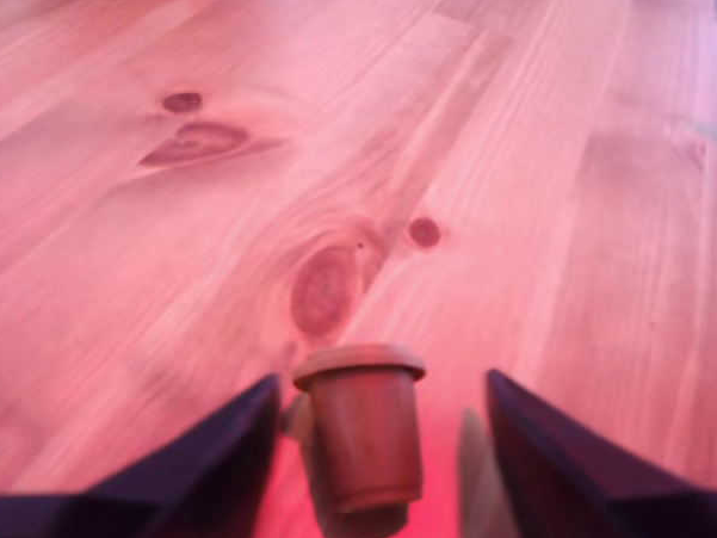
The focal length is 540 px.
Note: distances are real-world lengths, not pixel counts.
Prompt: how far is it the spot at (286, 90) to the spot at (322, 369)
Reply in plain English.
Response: The direct distance between the spot at (286, 90) and the spot at (322, 369) works out to 146 mm.

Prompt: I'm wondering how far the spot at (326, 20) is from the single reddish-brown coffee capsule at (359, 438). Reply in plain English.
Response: Measured in 3D, the distance from the single reddish-brown coffee capsule at (359, 438) to the spot at (326, 20) is 219 mm.

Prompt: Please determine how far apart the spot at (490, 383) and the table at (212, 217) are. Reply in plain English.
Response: The direct distance between the spot at (490, 383) and the table at (212, 217) works out to 101 mm.

